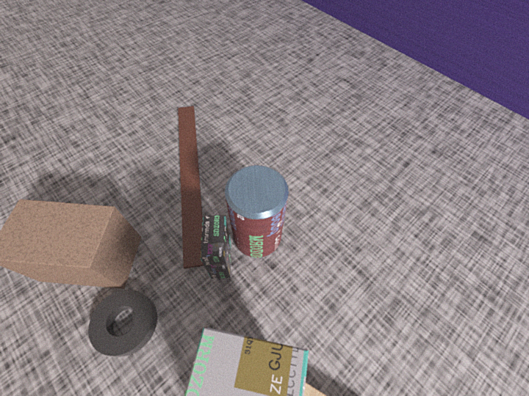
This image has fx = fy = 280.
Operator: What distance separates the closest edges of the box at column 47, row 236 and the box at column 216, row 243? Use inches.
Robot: 3.9
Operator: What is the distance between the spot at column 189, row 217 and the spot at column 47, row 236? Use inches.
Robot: 6.3
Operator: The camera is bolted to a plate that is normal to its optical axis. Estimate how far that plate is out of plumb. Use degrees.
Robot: 59
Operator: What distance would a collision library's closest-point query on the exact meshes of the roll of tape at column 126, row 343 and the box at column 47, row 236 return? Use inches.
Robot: 0.3
